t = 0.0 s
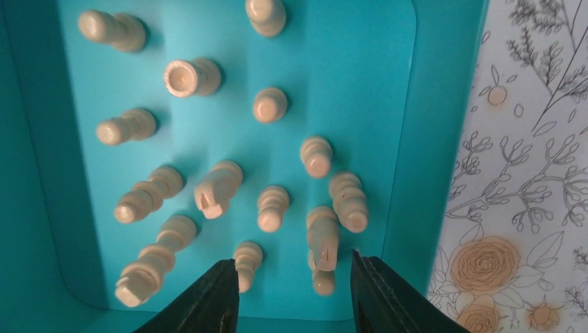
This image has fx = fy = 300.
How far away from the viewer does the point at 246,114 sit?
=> Around 0.144 m.
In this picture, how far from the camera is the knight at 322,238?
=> The depth is 0.132 m.
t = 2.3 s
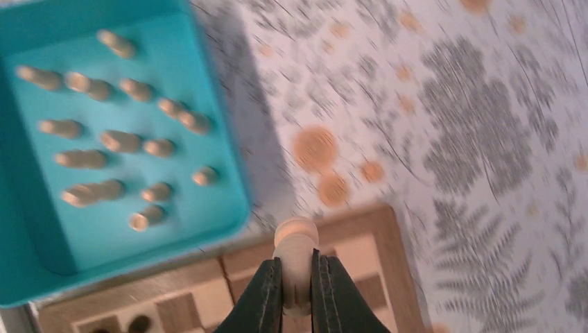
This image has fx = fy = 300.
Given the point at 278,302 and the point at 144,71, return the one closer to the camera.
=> The point at 278,302 is closer to the camera.
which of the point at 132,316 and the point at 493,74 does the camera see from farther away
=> The point at 493,74 lies farther out.
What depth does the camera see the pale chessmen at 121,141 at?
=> 0.218 m.
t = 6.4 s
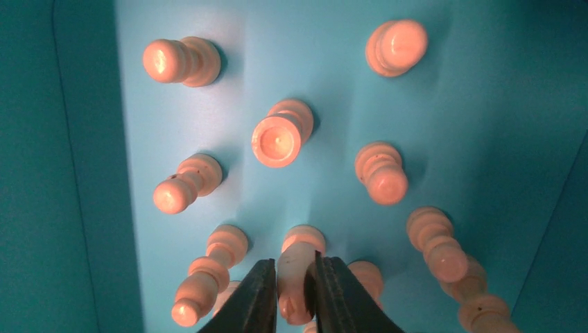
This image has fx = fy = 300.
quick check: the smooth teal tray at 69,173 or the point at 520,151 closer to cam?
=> Closer: the point at 520,151
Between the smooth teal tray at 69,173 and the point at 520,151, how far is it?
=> approx 0.169 m
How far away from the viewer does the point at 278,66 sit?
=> Depth: 0.100 m.
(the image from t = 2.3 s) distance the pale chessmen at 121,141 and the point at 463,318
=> My estimate is 0.334 m.
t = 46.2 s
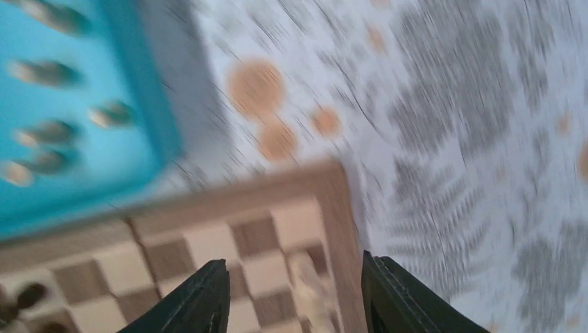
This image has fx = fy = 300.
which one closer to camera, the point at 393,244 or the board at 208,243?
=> Closer: the board at 208,243
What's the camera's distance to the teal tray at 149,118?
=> It's about 0.179 m away.
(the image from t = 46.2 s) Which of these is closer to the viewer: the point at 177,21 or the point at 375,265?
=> The point at 375,265 is the nearer one.
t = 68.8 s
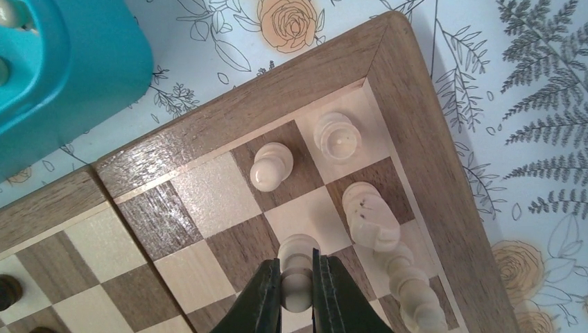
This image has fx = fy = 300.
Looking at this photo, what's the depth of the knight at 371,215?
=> 0.097 m or so.
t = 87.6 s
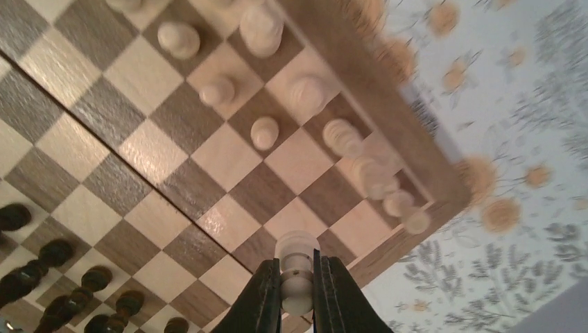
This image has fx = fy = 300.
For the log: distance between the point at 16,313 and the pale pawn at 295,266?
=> Around 0.224 m.
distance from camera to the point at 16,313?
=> Approximately 0.197 m.
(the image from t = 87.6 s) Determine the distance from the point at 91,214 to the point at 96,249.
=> That's roughly 0.024 m.
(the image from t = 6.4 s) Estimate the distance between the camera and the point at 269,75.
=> 0.102 m.
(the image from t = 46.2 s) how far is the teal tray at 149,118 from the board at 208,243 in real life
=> Around 0.089 m.
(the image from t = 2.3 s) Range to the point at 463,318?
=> About 0.278 m from the camera.
